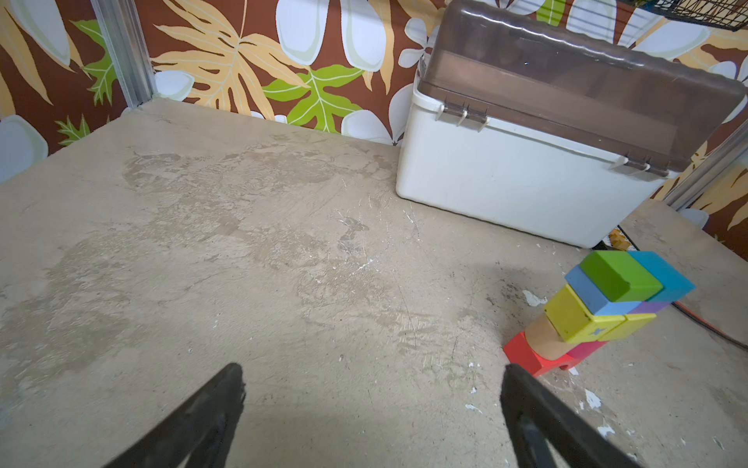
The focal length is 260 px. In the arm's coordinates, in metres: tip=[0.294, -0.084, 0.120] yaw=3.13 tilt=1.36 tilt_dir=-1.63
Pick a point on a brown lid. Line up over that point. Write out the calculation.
Brown lid: pixel (546, 78)
Going straight down, the gripper lands at: (330, 466)
Gap right in the image ≈ 0.174 m
Gap up in the image ≈ 0.264 m
Image right, in the arm's axes = (cos(yaw), sin(yaw)) = (cos(3.13), sin(3.13)) = (-1.000, 0.012)
Image up, in the arm's axes = (-sin(yaw), cos(yaw)) = (-0.012, -1.000)
Move = gap right × image right + gap up × image up = 0.174 × (-1.000, 0.012) + 0.264 × (-0.012, -1.000) = (-0.177, -0.262) m
Goal = tip + move = (0.294, -0.084) + (-0.177, -0.262) = (0.117, -0.346) m
Distance to move = √((-0.177)² + (-0.262)²) = 0.316 m
Lined up to begin with (within 0.02 m)? 0.316 ≥ 0.02, so no
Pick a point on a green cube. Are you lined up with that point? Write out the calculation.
Green cube: pixel (616, 273)
Going straight down, the gripper lands at: (330, 466)
Gap right in the image ≈ 0.154 m
Gap up in the image ≈ 0.067 m
Image right, in the arm's axes = (cos(yaw), sin(yaw)) = (cos(3.13), sin(3.13)) = (-1.000, 0.012)
Image up, in the arm's axes = (-sin(yaw), cos(yaw)) = (-0.012, -1.000)
Move = gap right × image right + gap up × image up = 0.154 × (-1.000, 0.012) + 0.067 × (-0.012, -1.000) = (-0.155, -0.065) m
Goal = tip + move = (0.294, -0.084) + (-0.155, -0.065) = (0.139, -0.149) m
Distance to move = √((-0.155)² + (-0.065)²) = 0.168 m
Lined up (within 0.02 m)? 0.168 ≥ 0.02, so no
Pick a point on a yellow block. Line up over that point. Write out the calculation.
Yellow block: pixel (577, 325)
Going straight down, the gripper lands at: (330, 466)
Gap right in the image ≈ 0.156 m
Gap up in the image ≈ 0.060 m
Image right, in the arm's axes = (cos(yaw), sin(yaw)) = (cos(3.13), sin(3.13)) = (-1.000, 0.012)
Image up, in the arm's axes = (-sin(yaw), cos(yaw)) = (-0.012, -1.000)
Move = gap right × image right + gap up × image up = 0.156 × (-1.000, 0.012) + 0.060 × (-0.012, -1.000) = (-0.157, -0.058) m
Goal = tip + move = (0.294, -0.084) + (-0.157, -0.058) = (0.137, -0.142) m
Distance to move = √((-0.157)² + (-0.058)²) = 0.167 m
Lined up to begin with (within 0.02 m)? 0.167 ≥ 0.02, so no
